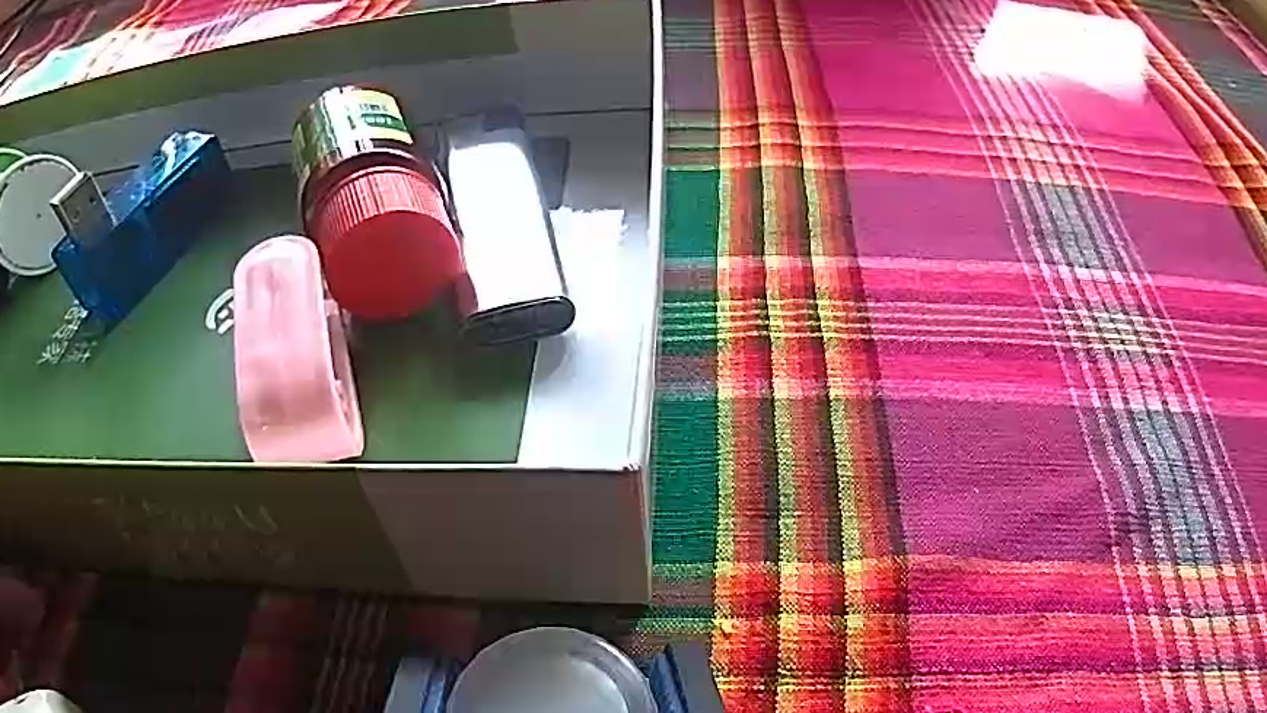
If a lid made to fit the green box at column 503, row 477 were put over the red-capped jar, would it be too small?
no

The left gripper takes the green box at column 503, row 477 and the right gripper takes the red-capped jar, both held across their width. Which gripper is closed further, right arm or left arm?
right arm

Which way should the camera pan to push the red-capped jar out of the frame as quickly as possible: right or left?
right

